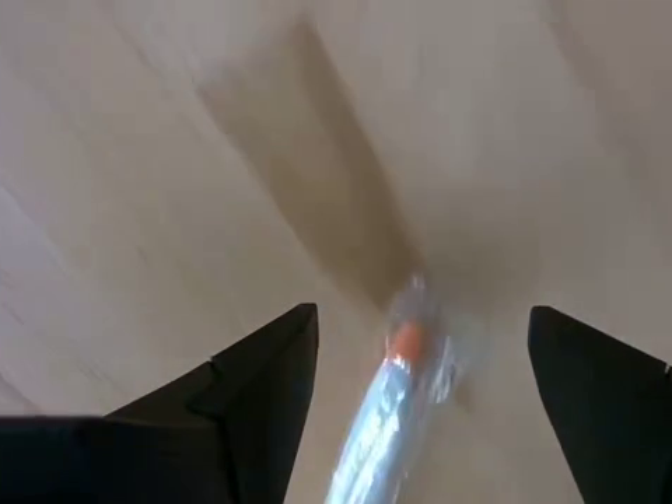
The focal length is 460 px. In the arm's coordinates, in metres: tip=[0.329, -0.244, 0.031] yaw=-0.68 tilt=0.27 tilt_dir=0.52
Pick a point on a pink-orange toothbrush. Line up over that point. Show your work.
Pink-orange toothbrush: at (403, 367)
Spot straight below the gripper: (416, 319)
Offset right in the picture ≈ -0.004 m
Offset up in the picture ≈ -0.012 m
Picture right, in the arm's axes = (cos(yaw), sin(yaw)) = (cos(-0.68), sin(-0.68)) = (0.778, -0.629)
Picture up, in the arm's axes = (-sin(yaw), cos(yaw)) = (0.629, 0.778)
Move = offset right × picture right + offset up × picture up = -0.004 × (0.778, -0.629) + (-0.012) × (0.629, 0.778) = (-0.011, -0.007) m
Target = tip + move = (0.329, -0.244) + (-0.011, -0.007) = (0.318, -0.251) m
Length of the move = √((-0.011)² + (-0.007)²) = 0.013 m
Already lined up (within 0.02 m)? 0.013 < 0.02, so yes
